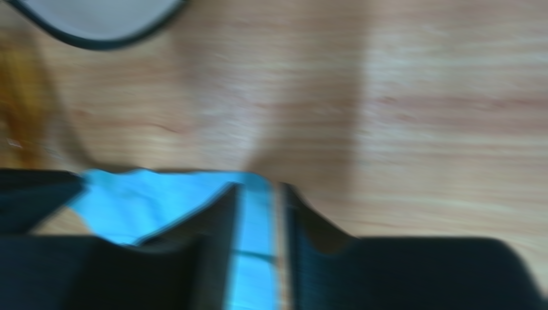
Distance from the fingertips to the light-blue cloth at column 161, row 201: 2.7 inches.
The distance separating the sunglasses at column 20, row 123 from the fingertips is 5.9 inches.
